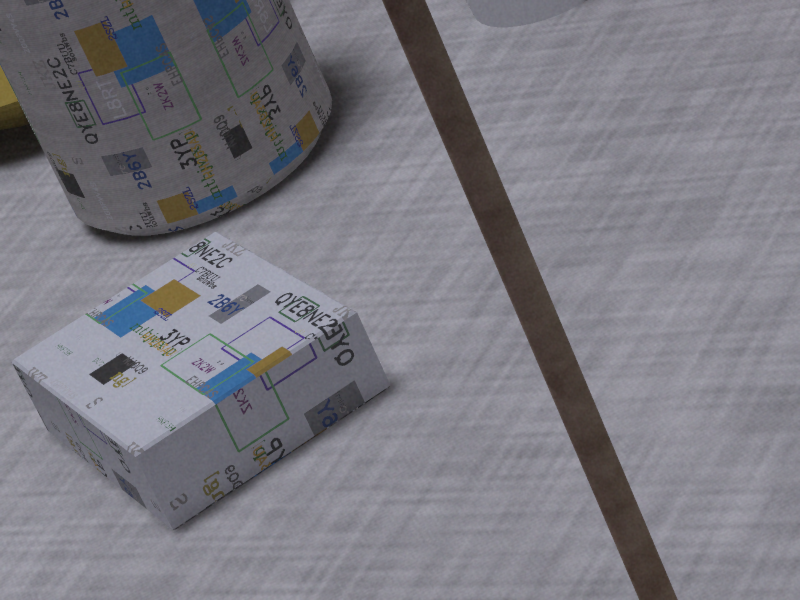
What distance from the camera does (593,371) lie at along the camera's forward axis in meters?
0.727

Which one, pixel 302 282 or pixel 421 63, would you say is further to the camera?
pixel 302 282

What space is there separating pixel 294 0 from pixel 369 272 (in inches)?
8.07

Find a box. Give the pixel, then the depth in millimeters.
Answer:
(201, 376), 747 millimeters

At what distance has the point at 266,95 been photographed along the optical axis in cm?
86.7

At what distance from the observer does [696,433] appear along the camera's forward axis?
2.254 feet

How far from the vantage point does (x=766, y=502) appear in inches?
25.74

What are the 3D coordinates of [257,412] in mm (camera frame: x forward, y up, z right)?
(740, -28, -35)

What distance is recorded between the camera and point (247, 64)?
0.861 meters

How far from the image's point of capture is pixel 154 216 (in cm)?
87.2

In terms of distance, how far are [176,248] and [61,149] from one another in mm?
44

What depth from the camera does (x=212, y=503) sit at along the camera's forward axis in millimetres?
740

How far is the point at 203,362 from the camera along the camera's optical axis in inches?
29.62

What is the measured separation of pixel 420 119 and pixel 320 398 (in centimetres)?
15.7

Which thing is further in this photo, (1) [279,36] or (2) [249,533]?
(1) [279,36]

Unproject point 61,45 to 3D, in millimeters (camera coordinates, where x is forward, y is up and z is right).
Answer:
(846, 71, -95)

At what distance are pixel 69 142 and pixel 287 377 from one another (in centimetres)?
15.8

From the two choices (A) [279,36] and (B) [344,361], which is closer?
(B) [344,361]
